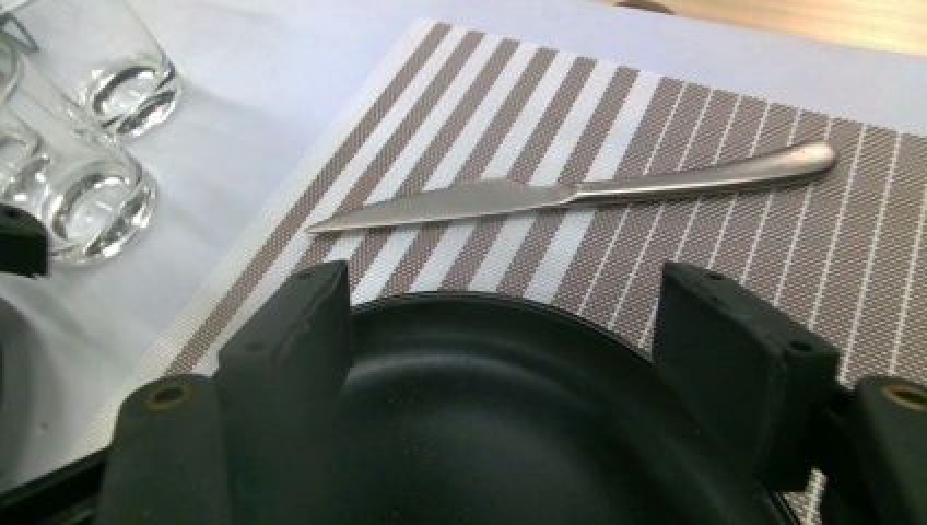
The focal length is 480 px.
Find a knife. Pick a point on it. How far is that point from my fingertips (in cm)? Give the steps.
Where the fingertips would meet: at (500, 288), depth: about 11.2 cm
Knife: at (484, 197), depth: about 21.8 cm
Forward = object depth - fingertip depth = 21.8 - 11.2 = 10.6 cm
Right of the fingertips: about 0.1 cm
Down from the fingertips: about -3.5 cm
Distance = sqrt(forward^2 + right^2 + down^2) = sqrt(10.6^2 + 0.1^2 + (-3.5)^2) = 11.2 cm
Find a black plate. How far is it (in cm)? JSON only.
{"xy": [512, 421], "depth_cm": 16.5}
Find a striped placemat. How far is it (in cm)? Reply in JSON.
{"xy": [482, 103], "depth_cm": 24.9}
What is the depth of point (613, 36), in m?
0.26
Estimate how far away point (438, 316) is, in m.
0.17
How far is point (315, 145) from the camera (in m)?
0.26
